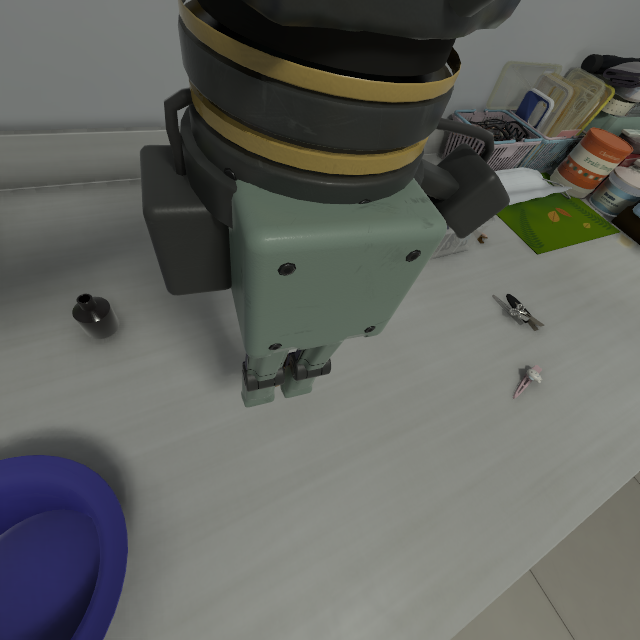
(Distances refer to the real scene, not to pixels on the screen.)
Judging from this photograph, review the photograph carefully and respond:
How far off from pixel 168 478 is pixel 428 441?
0.24 m

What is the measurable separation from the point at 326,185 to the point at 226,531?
270 millimetres

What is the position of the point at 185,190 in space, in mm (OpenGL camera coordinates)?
(-36, 35, -86)

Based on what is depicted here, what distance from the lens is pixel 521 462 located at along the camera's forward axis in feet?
1.06

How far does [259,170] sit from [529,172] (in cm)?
79.4

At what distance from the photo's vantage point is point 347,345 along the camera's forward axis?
0.36m

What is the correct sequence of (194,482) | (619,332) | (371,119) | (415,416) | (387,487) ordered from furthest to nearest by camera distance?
(619,332)
(415,416)
(387,487)
(194,482)
(371,119)

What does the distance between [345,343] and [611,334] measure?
397mm

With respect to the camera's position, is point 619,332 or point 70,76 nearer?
point 70,76

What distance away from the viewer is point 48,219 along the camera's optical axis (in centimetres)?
38.2

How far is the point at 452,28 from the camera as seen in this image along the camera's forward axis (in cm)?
5.5

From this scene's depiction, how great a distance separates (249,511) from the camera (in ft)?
0.84

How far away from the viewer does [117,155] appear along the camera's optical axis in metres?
0.42

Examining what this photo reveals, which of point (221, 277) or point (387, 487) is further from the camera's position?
point (387, 487)

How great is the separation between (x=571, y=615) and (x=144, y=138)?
1.49 m

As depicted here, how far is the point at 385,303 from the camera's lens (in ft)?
0.33

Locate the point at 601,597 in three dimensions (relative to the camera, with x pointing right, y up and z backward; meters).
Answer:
(0.820, -0.808, -0.935)

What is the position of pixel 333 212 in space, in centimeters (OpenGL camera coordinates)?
(0.3, 2.4, -7.3)

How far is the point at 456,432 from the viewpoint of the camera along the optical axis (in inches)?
12.89

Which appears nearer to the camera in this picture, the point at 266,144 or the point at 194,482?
the point at 266,144

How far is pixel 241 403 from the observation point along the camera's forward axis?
30.3 cm

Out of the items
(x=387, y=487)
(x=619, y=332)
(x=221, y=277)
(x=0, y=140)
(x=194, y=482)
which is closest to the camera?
(x=221, y=277)

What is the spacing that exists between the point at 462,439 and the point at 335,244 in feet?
1.05
